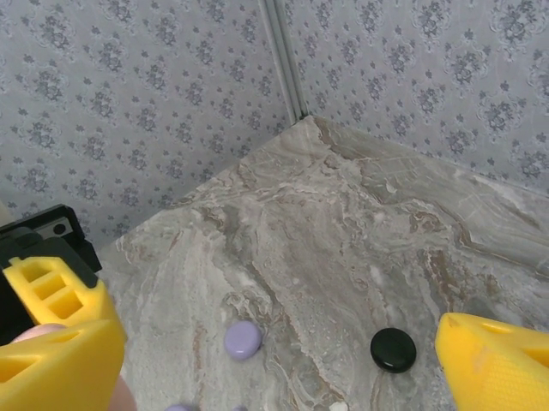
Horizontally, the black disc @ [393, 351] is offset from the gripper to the right.
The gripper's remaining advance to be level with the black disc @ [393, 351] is 19.3 cm.
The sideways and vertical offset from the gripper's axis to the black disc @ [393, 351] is 12.9 cm to the right and 23.0 cm down.
